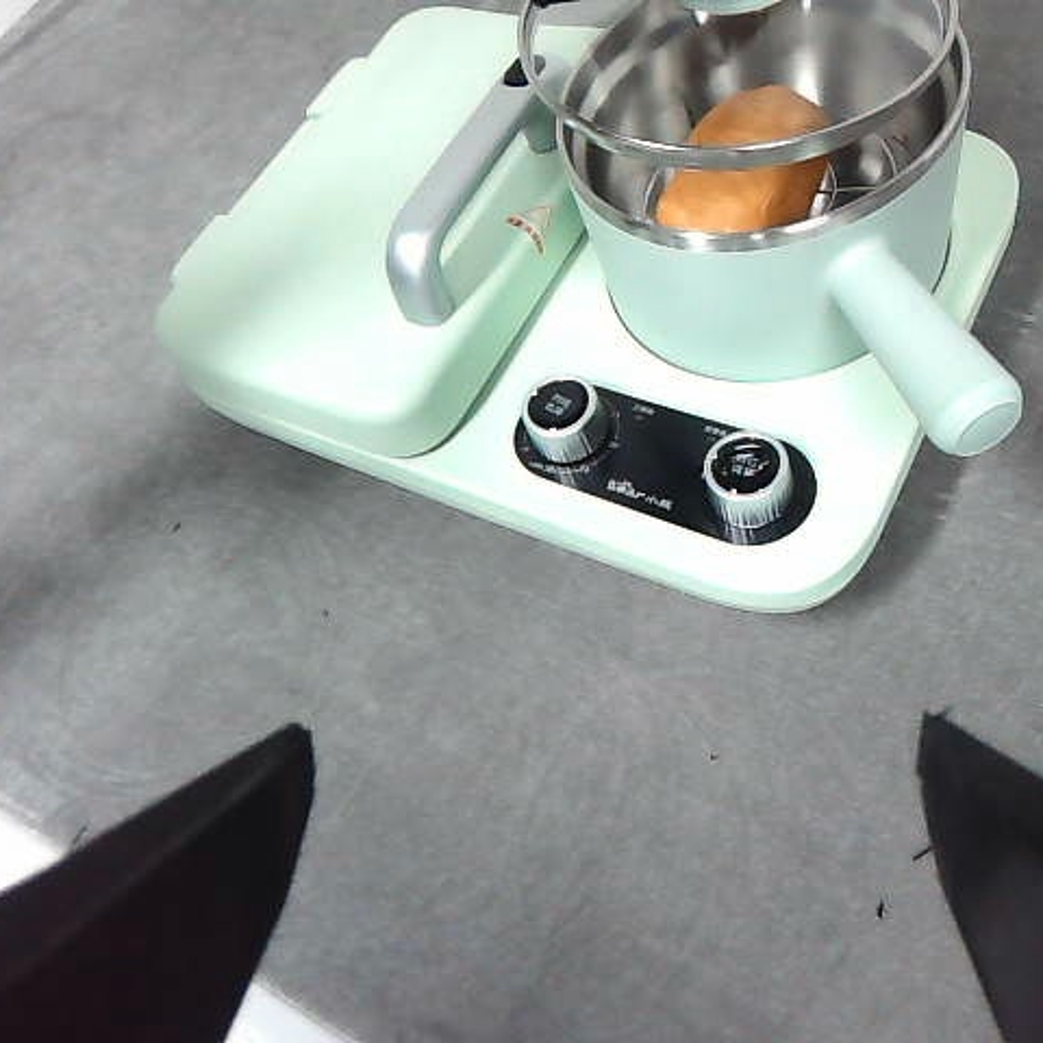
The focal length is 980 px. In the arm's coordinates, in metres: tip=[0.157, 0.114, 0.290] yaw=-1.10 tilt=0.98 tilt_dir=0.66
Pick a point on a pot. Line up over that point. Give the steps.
Pot: at (774, 296)
Where the gripper would land: (824, 1023)
Offset right in the image ≈ 0.019 m (measured in the arm's xy plane; from this camera angle, the point appears left of the landing spot)
Offset up in the image ≈ 0.228 m
Image right, in the arm's axes = (cos(yaw), sin(yaw)) = (cos(-1.10), sin(-1.10)) = (0.454, -0.891)
Image up, in the arm's axes = (-sin(yaw), cos(yaw)) = (0.891, 0.454)
Move = offset right * image right + offset up * image up = 0.019 * (0.454, -0.891) + 0.228 * (0.891, 0.454) = (0.212, 0.087) m
Goal = tip + move = (0.157, 0.114) + (0.212, 0.087) = (0.369, 0.201) m
Distance to move = sqrt(0.212^2 + 0.087^2) = 0.229 m
Lined up already (within 0.02 m)? 0.229 >= 0.02, so no
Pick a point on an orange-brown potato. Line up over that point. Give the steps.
Orange-brown potato: at (737, 200)
Where the gripper would land: (824, 1023)
Offset right in the image ≈ 0.011 m (measured in the arm's xy plane; from this camera angle, the point appears left of the landing spot)
Offset up in the image ≈ 0.251 m
Image right, in the arm's axes = (cos(yaw), sin(yaw)) = (cos(-1.10), sin(-1.10)) = (0.454, -0.891)
Image up, in the arm's axes = (-sin(yaw), cos(yaw)) = (0.891, 0.454)
Move = offset right * image right + offset up * image up = 0.011 * (0.454, -0.891) + 0.251 * (0.891, 0.454) = (0.229, 0.104) m
Goal = tip + move = (0.157, 0.114) + (0.229, 0.104) = (0.386, 0.218) m
Distance to move = sqrt(0.229^2 + 0.104^2) = 0.252 m
Lined up already (within 0.02 m)? 0.252 >= 0.02, so no
